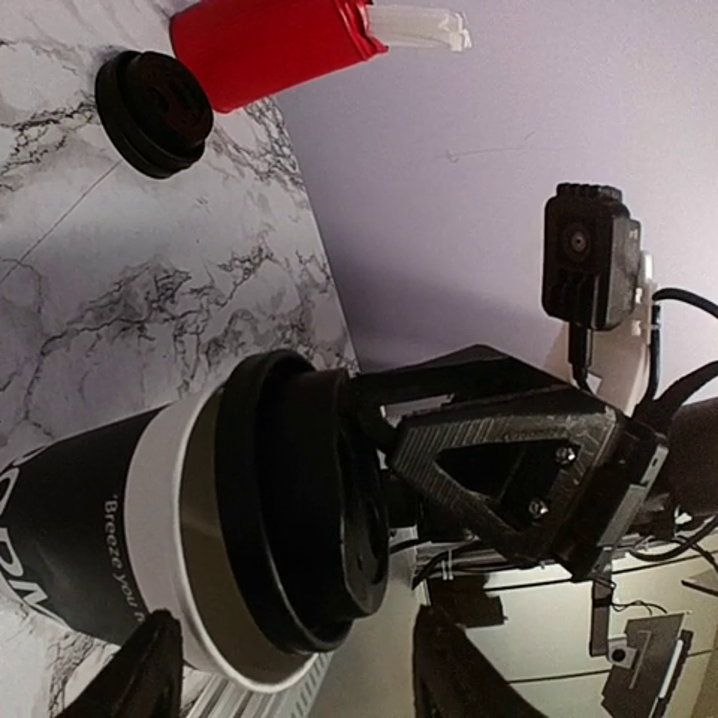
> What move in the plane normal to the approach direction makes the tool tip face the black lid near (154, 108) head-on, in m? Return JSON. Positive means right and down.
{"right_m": -0.082, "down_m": -0.116}
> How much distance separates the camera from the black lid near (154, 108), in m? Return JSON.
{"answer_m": 0.263}
